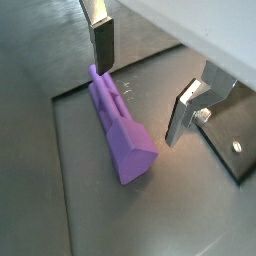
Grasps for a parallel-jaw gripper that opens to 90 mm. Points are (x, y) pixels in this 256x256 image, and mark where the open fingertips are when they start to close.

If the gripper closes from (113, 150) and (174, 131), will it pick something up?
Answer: No

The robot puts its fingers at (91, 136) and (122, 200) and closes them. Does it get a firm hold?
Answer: No

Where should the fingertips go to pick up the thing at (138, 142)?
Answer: [[124, 189], [138, 115]]

